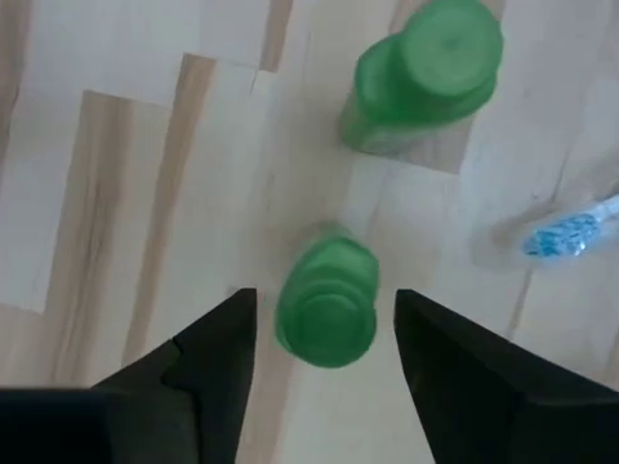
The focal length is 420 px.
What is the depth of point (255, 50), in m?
0.19
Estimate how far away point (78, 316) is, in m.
0.20
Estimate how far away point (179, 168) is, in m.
0.19
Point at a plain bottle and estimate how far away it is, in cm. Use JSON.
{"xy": [426, 71], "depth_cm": 8.8}
